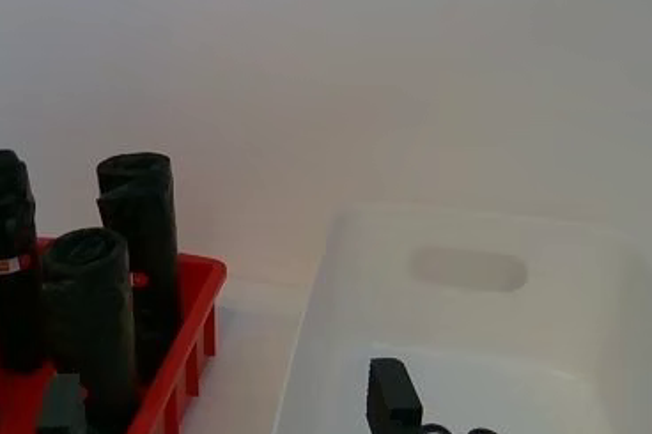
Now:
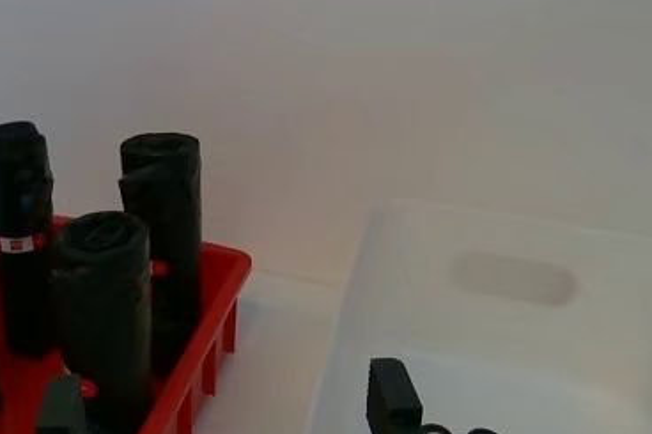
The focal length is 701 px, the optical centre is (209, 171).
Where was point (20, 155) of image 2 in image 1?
[3, 181]
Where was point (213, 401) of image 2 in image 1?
[197, 402]
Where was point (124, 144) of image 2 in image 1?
[100, 165]
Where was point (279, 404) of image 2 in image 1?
[258, 401]
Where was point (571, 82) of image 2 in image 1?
[509, 86]
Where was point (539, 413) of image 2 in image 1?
[499, 393]
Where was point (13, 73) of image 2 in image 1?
out of view
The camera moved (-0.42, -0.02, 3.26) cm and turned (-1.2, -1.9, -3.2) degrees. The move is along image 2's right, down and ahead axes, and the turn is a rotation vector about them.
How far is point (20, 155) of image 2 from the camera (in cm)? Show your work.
In image 1: (3, 181)
Lens distortion: small
With the camera's turn undone = (3, 181) rotated by (1.2, 1.9, 3.2) degrees = (28, 156)
Shift in x = 28 - 20 = 8 px, too small to triangulate
Estimated depth: about 42.3 cm
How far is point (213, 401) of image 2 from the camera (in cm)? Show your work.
In image 1: (197, 402)
Lens distortion: small
With the camera's turn undone = (197, 402) rotated by (1.2, 1.9, 3.2) degrees = (208, 385)
Shift in y = 385 - 401 = -16 px
Pixels from centre = 385 - 171 = 214 px
Depth = (focal length * move down - pixels from centre * move ahead) / shift = (701 * (-0.02) - 214 * 3.26) / (-16) = (-14.02 - 697.64) / (-16) = -711.66 / (-16) = 44.5 cm
